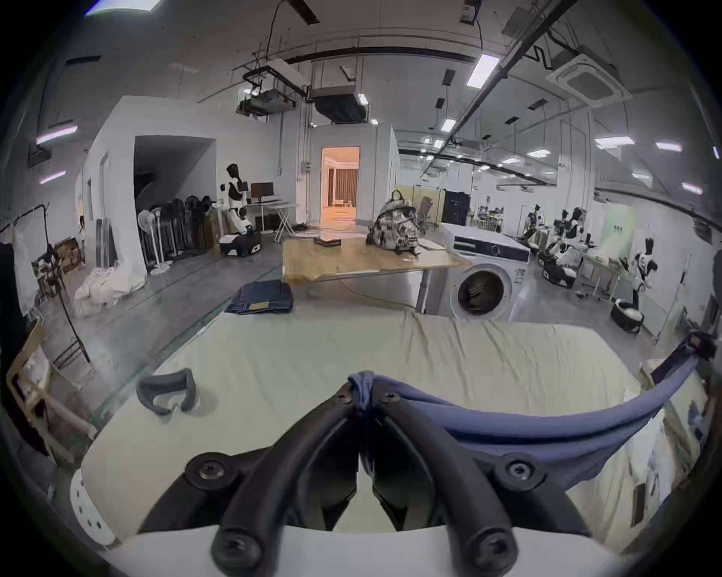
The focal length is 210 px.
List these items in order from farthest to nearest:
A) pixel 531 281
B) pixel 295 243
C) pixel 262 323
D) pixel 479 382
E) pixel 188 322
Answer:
pixel 531 281 → pixel 188 322 → pixel 295 243 → pixel 262 323 → pixel 479 382

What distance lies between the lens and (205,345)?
22.99 inches

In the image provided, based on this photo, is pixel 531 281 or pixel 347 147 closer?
pixel 531 281

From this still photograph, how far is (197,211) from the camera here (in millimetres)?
3190

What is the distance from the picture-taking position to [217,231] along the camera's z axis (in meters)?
3.907

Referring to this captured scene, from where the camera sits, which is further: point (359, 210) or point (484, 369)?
point (359, 210)

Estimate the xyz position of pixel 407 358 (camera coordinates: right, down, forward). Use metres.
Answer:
(0.147, 0.223, 0.656)

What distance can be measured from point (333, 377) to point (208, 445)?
0.377m

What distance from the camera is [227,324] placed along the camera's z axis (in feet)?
2.305

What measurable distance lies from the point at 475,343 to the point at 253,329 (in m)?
0.826

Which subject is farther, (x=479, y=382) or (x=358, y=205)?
(x=358, y=205)

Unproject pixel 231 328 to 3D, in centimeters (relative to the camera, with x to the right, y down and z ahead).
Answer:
(-47.7, 14.4, 68.5)

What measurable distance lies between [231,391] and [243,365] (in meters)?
0.102

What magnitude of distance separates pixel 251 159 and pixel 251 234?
2660 mm

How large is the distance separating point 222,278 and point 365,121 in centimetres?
563.3

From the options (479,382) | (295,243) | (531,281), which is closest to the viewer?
(479,382)

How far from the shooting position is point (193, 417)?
355mm

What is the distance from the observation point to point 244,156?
13.131ft

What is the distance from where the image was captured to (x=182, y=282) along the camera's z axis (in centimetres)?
231.5

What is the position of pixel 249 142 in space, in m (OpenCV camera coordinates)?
(-2.731, -3.610, 3.985)

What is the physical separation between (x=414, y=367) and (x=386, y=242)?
29.23 inches

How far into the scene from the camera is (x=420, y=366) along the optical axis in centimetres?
62.1

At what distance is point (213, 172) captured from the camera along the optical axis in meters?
3.370
